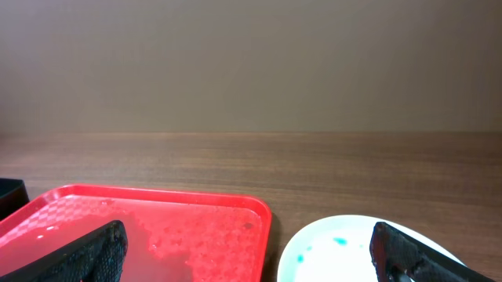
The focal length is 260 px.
[INFO] the tray @ (x=198, y=232) camera range: 0.348 metres
[INFO] the plate @ (x=326, y=255) offset above or below gripper aim (wrist camera): 0.168 metres down
[INFO] L/R of the tray @ (x=198, y=232) w.r.t. gripper: left
[INFO] end effector to the plate @ (x=326, y=255) axial: 0.136 metres
[INFO] the plate @ (x=326, y=255) lateral side: right
